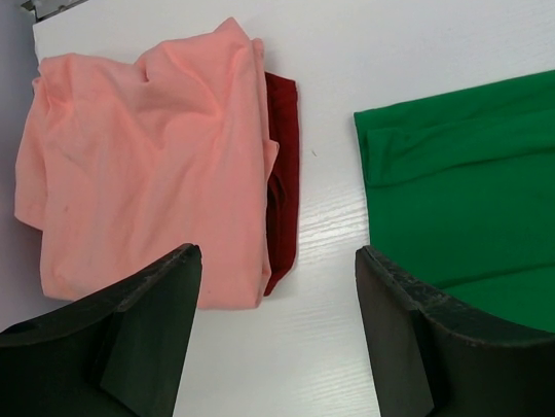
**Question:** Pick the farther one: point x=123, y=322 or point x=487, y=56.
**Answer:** point x=487, y=56

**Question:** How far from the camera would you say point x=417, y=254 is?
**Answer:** roughly 34 centimeters

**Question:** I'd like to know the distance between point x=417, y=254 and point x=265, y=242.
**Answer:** roughly 13 centimeters

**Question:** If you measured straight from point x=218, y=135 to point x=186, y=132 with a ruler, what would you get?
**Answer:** roughly 3 centimeters

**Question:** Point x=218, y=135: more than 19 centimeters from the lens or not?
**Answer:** yes

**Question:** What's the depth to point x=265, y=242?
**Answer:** roughly 33 centimeters

